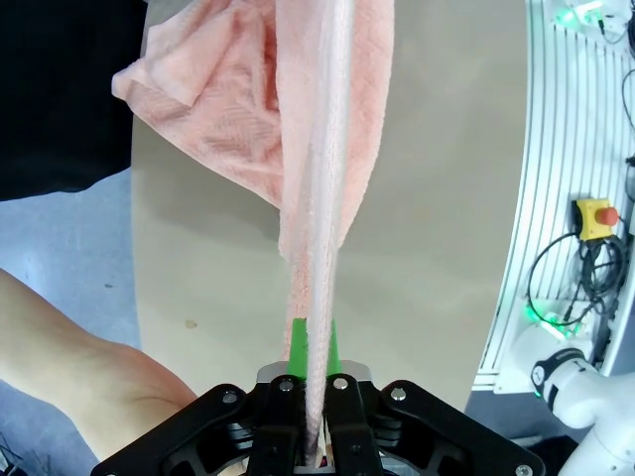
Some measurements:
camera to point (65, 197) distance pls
56.3 in.
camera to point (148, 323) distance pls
22.5 in.
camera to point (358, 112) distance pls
17.9 in.
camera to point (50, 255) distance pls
59.3 in.
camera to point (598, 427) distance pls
15.3 in.
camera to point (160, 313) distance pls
22.2 in.
